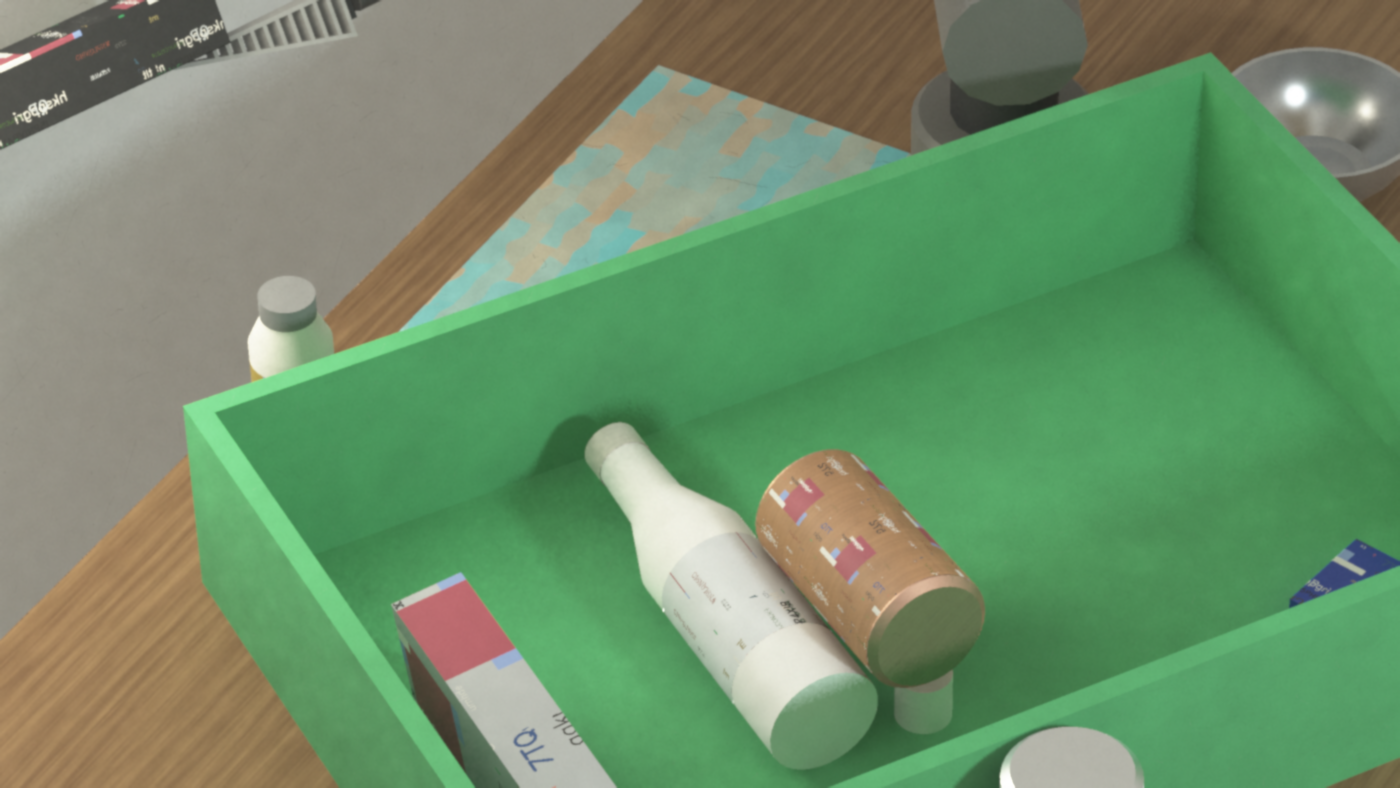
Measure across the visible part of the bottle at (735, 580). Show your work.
Real size ~ 5.9 cm
Opposite edges: (676, 628), (768, 555)
Apparent size = sqrt((768 - 676)**2 + (628 - 555)**2) = 117 px
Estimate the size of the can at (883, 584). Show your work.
Real size ~ 13.2 cm
Opposite edges: (783, 471), (956, 665)
Apparent size = sqrt((956 - 783)**2 + (665 - 471)**2) = 260 px
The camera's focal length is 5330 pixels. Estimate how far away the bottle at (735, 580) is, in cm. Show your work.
Depth = focal length * real size / apparent size = 5330 * 5.9 / 117 = 268.8 cm
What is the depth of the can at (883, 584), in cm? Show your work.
Depth = focal length * real size / apparent size = 5330 * 13.2 / 260 = 270.6 cm
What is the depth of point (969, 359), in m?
2.855
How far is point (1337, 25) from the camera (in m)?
3.077
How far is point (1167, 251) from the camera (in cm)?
292.1
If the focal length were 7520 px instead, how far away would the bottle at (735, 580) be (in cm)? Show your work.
Depth = focal length * real size / apparent size = 7520 * 5.9 / 117 = 379.2 cm
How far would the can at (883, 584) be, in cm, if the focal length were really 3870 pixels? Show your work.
Depth = focal length * real size / apparent size = 3870 * 13.2 / 260 = 196.5 cm
